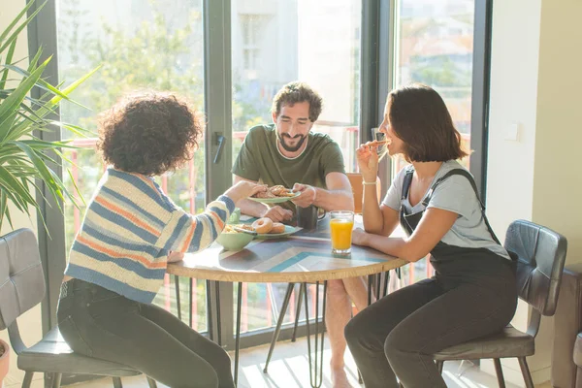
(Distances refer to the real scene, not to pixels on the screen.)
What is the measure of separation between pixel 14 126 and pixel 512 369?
2.25 m

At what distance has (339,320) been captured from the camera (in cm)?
290

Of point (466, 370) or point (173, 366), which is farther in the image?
point (466, 370)

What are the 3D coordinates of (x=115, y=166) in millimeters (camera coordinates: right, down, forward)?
(-497, -78, 2000)

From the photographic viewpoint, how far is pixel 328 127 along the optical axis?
3854 mm

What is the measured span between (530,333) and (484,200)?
1035mm

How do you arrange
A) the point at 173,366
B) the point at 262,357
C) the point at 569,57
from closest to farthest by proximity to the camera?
the point at 173,366 → the point at 569,57 → the point at 262,357

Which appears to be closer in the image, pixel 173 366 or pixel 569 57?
pixel 173 366

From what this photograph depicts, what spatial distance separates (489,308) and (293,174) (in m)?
1.18

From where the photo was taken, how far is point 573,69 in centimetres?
295

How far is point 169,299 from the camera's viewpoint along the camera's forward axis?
138 inches

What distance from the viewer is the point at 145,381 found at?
10.3 ft

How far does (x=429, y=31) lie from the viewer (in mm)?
3551

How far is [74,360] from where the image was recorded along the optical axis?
1.96 meters

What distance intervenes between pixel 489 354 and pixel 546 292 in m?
0.26

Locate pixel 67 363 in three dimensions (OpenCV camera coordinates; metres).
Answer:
(-0.62, 0.47, 1.96)

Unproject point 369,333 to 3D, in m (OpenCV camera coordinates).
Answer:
(0.24, 0.43, 2.17)

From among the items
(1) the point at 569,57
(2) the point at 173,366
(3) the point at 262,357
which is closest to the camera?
(2) the point at 173,366

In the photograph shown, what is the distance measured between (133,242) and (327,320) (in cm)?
122

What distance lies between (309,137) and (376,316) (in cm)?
110

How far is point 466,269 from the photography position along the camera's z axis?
2.18m

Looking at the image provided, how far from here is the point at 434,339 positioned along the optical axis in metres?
2.05

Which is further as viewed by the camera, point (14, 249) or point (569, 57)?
point (569, 57)
